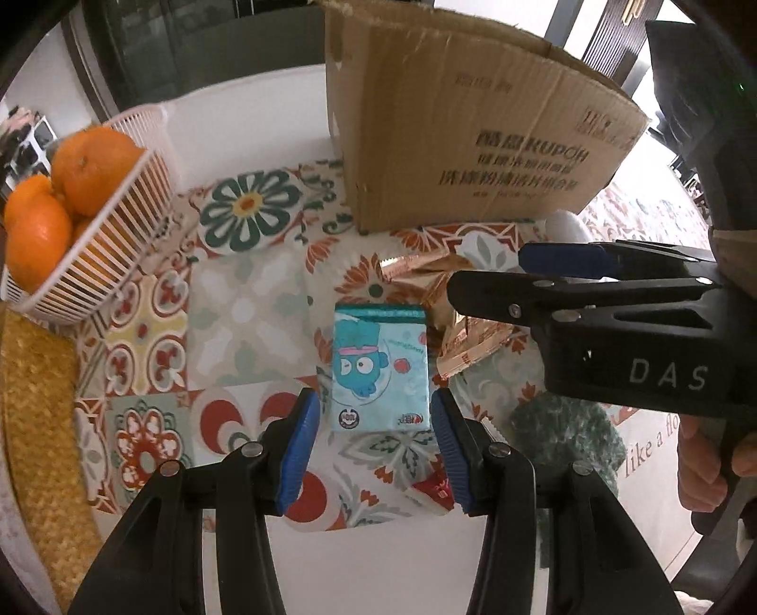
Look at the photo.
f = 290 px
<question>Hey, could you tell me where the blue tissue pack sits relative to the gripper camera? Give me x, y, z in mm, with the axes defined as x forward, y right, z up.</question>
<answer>[152, 3, -28]</answer>
